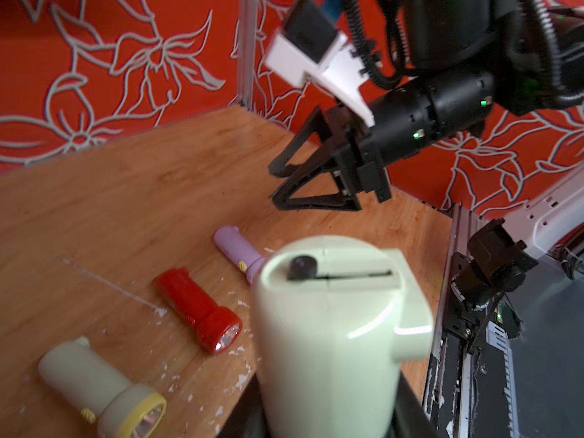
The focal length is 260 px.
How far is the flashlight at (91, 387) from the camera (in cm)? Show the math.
Actual span ≈ 12.5 cm
Edges: (47, 352), (150, 433)
Apparent span = sqrt((150 - 47)^2 + (433 - 352)^2) = 131 px
Distance from the camera = focal length * actual span / apparent span = 260 * 12.5 / 131 = 24.8 cm
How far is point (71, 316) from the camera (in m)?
0.305
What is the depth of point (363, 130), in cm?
20.4
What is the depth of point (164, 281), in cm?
33.6
